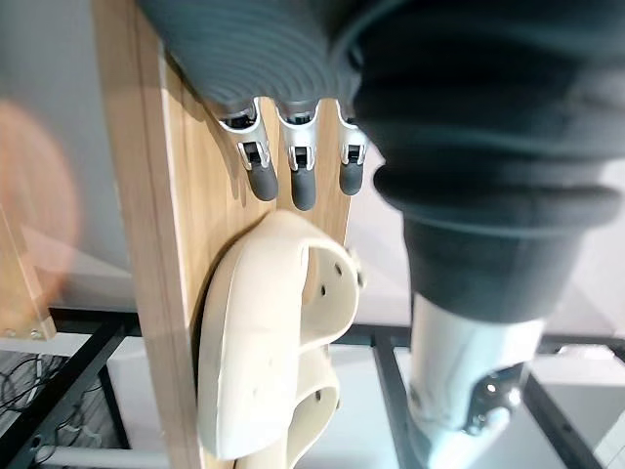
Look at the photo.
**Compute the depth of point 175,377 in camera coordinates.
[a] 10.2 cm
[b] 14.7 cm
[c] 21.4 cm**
a

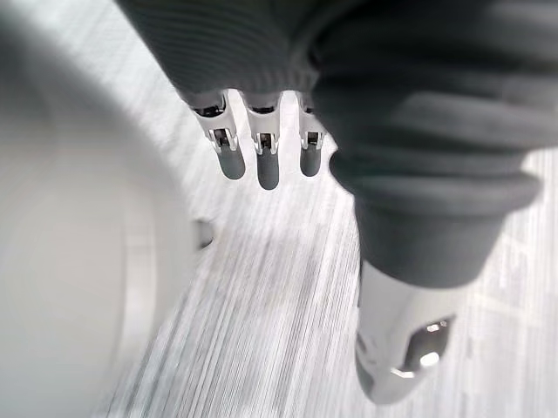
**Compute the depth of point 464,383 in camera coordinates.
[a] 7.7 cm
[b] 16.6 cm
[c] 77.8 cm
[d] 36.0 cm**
c

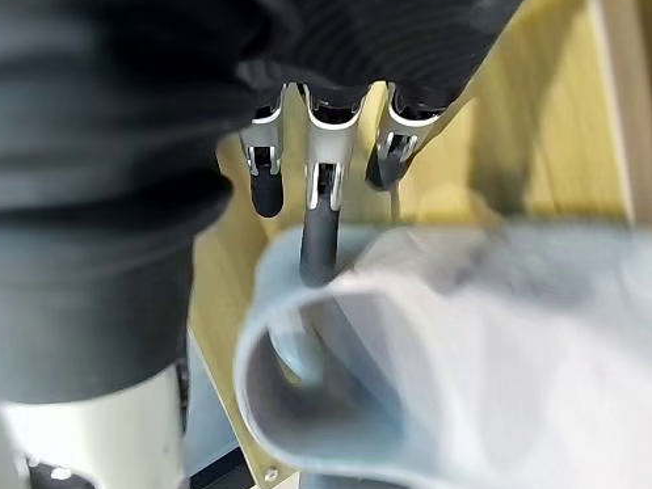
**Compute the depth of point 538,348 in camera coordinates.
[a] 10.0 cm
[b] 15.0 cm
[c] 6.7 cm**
a

